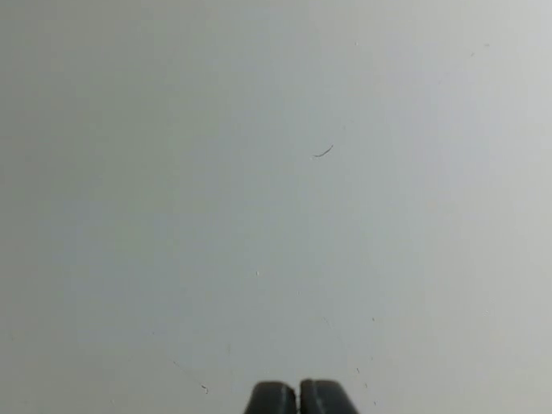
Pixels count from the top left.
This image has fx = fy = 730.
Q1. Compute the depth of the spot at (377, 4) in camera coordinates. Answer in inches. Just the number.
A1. 31.5

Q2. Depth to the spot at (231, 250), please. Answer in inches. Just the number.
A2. 33.1

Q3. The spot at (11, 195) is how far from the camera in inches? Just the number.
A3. 34.7

